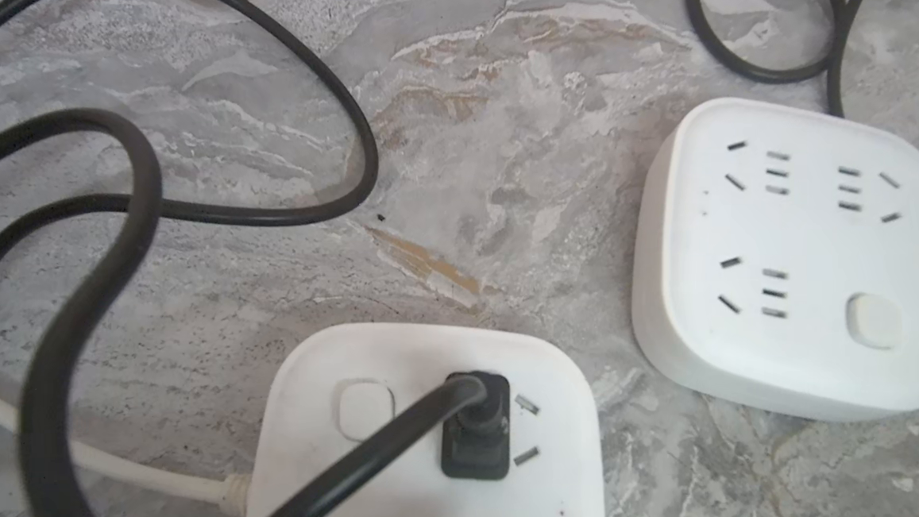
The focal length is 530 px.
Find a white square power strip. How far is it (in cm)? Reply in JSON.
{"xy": [797, 281], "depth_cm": 16.6}
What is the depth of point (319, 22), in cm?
22.2
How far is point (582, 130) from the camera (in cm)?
21.3
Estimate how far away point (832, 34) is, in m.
0.23
